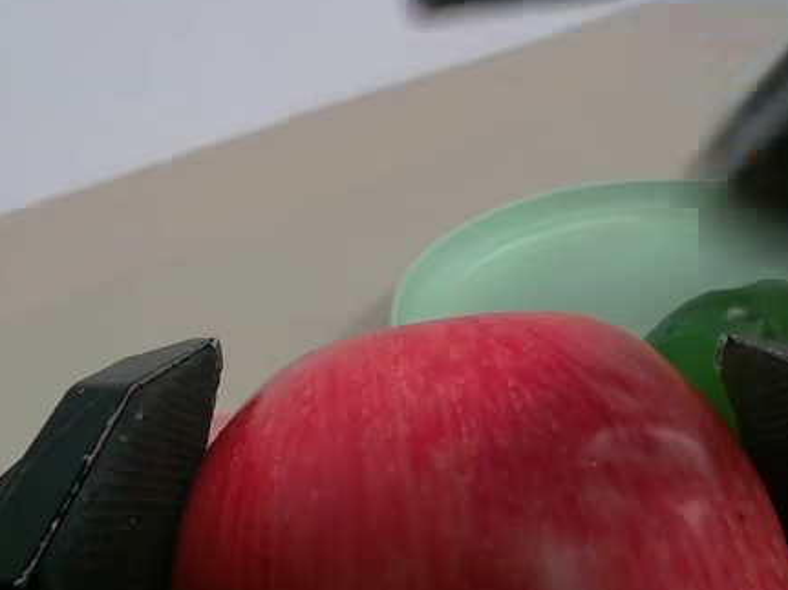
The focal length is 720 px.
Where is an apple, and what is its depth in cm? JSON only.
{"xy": [468, 525], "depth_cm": 6.6}
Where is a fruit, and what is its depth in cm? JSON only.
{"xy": [785, 313], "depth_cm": 20.2}
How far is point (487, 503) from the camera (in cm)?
6.7
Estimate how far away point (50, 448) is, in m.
0.068
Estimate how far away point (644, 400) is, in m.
0.080
